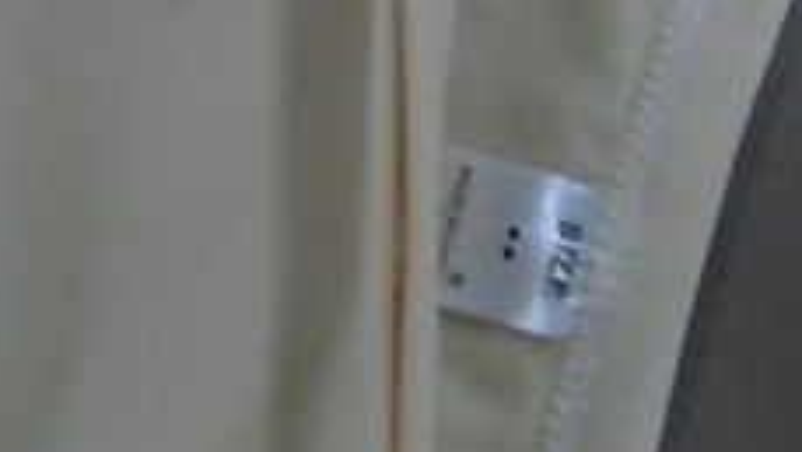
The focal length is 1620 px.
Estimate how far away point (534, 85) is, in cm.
21.7
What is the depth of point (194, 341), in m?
0.202
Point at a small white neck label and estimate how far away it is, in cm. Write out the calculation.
Position in the image: (523, 226)
Opposite edges: (488, 319), (530, 167)
Size in pixels = √((530 - 488)² + (319 - 167)²) = 158 px
Actual size ≈ 2.1 cm
Depth = focal length · actual size / size in pixels = 1620 · 2.1 / 158 = 21.5 cm
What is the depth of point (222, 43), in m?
0.204
